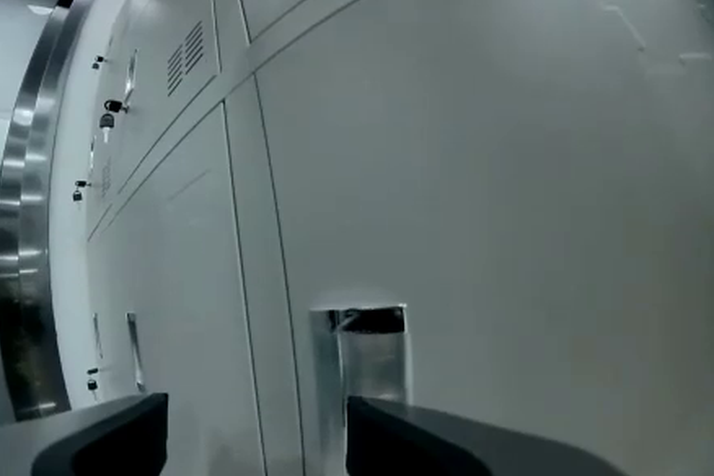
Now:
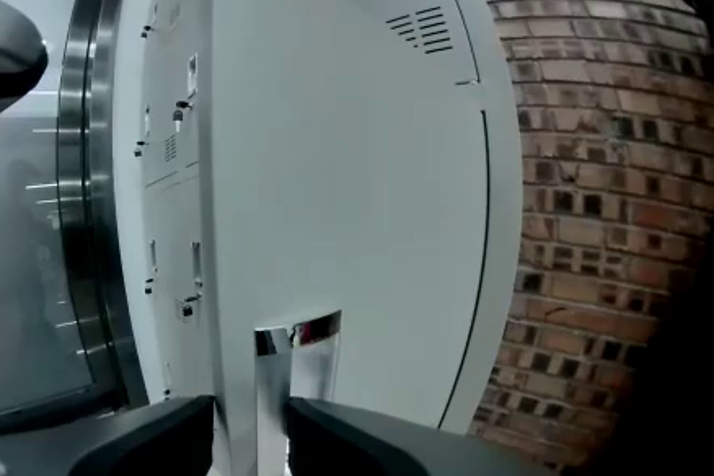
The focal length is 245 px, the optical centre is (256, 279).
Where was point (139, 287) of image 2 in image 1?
[80, 380]
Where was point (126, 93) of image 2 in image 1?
[72, 131]
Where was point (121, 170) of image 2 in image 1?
[59, 227]
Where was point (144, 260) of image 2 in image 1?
[86, 341]
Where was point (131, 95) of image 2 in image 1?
[77, 133]
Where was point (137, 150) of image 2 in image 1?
[77, 193]
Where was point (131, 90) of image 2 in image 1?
[78, 128]
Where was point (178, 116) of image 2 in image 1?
[107, 121]
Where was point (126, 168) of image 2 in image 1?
[65, 222]
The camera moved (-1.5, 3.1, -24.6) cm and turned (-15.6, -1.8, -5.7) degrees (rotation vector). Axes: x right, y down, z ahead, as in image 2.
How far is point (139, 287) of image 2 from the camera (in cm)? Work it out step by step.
Same point in image 1: (80, 380)
Lens distortion: too large to triangulate
Estimated depth ≈ 81.1 cm
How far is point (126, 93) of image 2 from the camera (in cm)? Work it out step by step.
Same point in image 1: (72, 131)
Lens distortion: too large to triangulate
Estimated depth ≈ 66.2 cm
